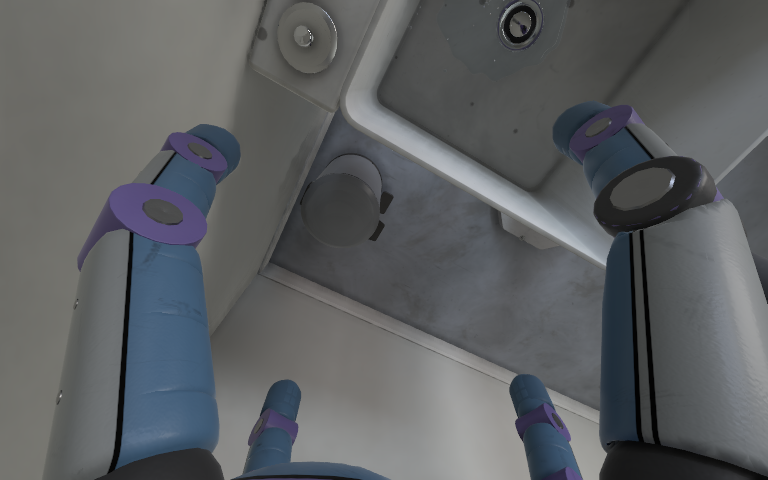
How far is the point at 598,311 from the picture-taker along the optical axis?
5.116ft

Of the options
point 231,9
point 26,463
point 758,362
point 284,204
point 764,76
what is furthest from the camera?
point 284,204

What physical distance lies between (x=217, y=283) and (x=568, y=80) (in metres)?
0.91

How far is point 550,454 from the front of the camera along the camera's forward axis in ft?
0.47

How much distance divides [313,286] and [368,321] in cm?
31.3

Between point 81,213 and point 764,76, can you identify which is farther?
point 764,76

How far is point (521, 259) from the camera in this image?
1.44 metres

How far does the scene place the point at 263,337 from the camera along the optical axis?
1.13 m

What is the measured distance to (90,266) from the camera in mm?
63

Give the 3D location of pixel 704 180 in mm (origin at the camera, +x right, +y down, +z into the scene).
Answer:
(66, -12, 64)

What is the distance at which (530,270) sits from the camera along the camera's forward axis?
4.807 ft

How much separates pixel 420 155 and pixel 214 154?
34.2cm

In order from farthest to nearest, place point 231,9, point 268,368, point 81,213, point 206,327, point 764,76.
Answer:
1. point 268,368
2. point 764,76
3. point 231,9
4. point 81,213
5. point 206,327

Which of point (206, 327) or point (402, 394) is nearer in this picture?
point (206, 327)

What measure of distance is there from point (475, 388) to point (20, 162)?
1.65 metres

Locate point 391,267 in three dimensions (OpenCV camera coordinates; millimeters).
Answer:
(36, 131, 1474)

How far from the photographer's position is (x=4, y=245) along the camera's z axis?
0.625 ft

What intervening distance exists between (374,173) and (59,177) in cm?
98.7

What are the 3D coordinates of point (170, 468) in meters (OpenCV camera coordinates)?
(-0.031, 0.033, 0.045)

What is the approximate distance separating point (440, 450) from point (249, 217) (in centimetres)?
103.4

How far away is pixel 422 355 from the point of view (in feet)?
4.91

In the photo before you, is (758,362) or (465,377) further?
(465,377)

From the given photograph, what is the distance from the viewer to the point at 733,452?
3.9cm
